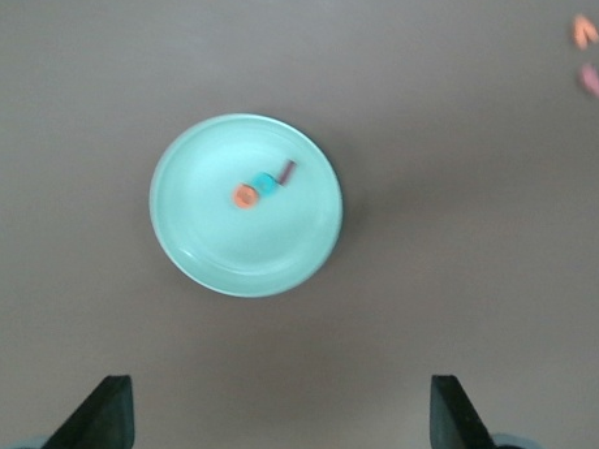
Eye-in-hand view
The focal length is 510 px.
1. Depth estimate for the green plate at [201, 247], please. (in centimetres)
Roughly 55.6 centimetres from the viewpoint.
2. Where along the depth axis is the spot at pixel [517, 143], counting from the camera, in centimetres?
I'd estimate 53.9 centimetres.
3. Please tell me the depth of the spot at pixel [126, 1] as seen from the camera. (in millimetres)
It's 494 millimetres away.
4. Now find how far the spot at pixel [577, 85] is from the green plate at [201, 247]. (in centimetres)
44.3 centimetres or so.
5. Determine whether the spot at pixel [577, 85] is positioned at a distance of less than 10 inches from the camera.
Nope.
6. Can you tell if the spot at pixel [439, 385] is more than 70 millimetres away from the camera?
Yep.
